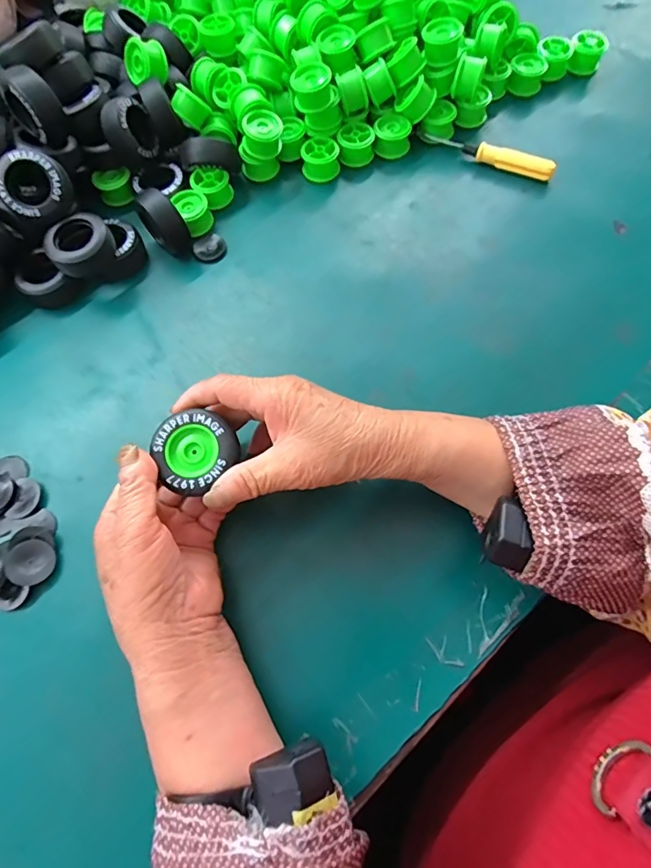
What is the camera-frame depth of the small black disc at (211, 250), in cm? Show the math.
Edges: (192, 248), (227, 248)
Actual size parallel to the image plane ≈ 3.0 cm
Apparent size = 227 - 192 = 35 px
Focal length ≈ 490 px
Depth = focal length × actual size / apparent size = 490 × 3.0 / 35 = 42.0 cm
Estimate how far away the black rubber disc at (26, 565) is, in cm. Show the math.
Edges: (3, 562), (56, 562)
Actual size parallel to the image plane ≈ 3.5 cm
Apparent size = 56 - 3 = 53 px
Depth = focal length × actual size / apparent size = 490 × 3.5 / 53 = 32.4 cm
